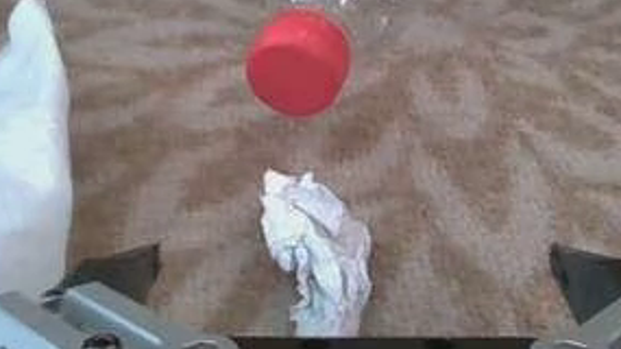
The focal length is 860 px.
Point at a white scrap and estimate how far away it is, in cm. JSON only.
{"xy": [317, 247], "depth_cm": 22.4}
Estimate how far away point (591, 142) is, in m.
0.29
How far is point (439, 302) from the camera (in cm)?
23.1
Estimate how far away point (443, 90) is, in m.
0.31
